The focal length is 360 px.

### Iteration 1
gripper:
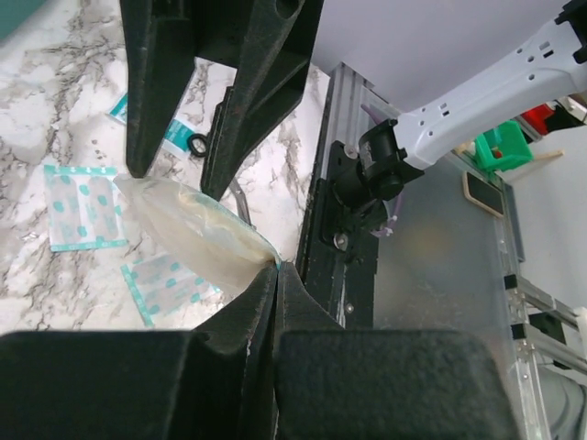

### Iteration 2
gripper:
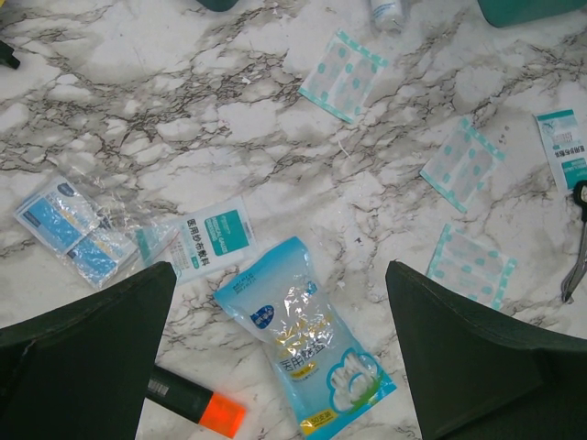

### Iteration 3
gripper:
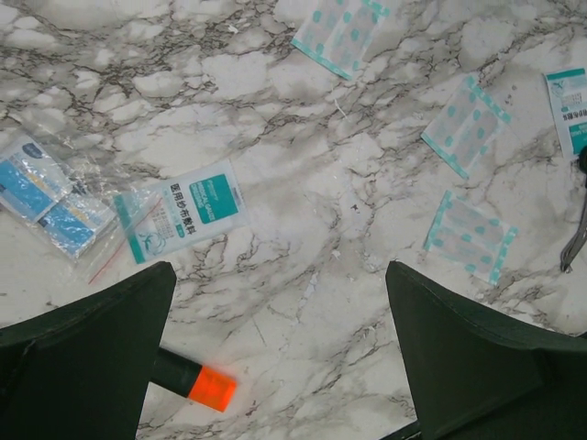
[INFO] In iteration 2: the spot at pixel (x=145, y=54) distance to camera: 35 centimeters
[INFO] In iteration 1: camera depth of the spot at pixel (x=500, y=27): 62 centimeters
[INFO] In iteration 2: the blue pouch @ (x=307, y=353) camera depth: 30 centimeters
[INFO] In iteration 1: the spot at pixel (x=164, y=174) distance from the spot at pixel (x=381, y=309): 36 centimeters
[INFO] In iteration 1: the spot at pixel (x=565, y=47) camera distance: 32 centimeters
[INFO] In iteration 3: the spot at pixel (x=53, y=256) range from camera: 28 centimeters
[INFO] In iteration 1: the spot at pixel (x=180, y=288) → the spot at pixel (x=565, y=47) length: 44 centimeters
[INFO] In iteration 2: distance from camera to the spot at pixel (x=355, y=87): 38 centimeters
